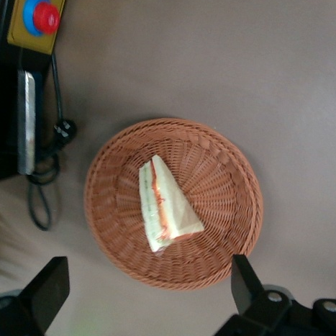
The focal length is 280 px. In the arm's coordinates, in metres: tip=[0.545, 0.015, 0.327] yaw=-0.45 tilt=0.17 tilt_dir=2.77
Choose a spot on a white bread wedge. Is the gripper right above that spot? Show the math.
White bread wedge: at (164, 206)
Going straight down, the gripper lands at: (208, 165)
Offset right in the picture ≈ -0.057 m
Offset up in the picture ≈ -0.049 m
Picture right, in the arm's axes = (cos(yaw), sin(yaw)) = (cos(-0.45), sin(-0.45)) = (0.900, -0.435)
Picture up, in the arm's axes = (-sin(yaw), cos(yaw)) = (0.435, 0.900)
Move = offset right × picture right + offset up × picture up = -0.057 × (0.900, -0.435) + (-0.049) × (0.435, 0.900) = (-0.073, -0.019) m
Goal = tip + move = (0.545, 0.015) + (-0.073, -0.019) = (0.472, -0.004) m
Distance to move = √((-0.073)² + (-0.019)²) = 0.075 m
Lined up (within 0.02 m)? 0.075 ≥ 0.02, so no
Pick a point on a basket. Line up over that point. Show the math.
Basket: at (234, 171)
Going straight down, the gripper lands at: (208, 165)
Offset right in the picture ≈ 0.042 m
Offset up in the picture ≈ -0.005 m
Picture right, in the arm's axes = (cos(yaw), sin(yaw)) = (cos(-0.45), sin(-0.45)) = (0.900, -0.435)
Picture up, in the arm's axes = (-sin(yaw), cos(yaw)) = (0.435, 0.900)
Move = offset right × picture right + offset up × picture up = 0.042 × (0.900, -0.435) + (-0.005) × (0.435, 0.900) = (0.036, -0.023) m
Goal = tip + move = (0.545, 0.015) + (0.036, -0.023) = (0.581, -0.008) m
Distance to move = √(0.036² + (-0.023)²) = 0.043 m
Already lined up (within 0.02 m)? 0.043 ≥ 0.02, so no
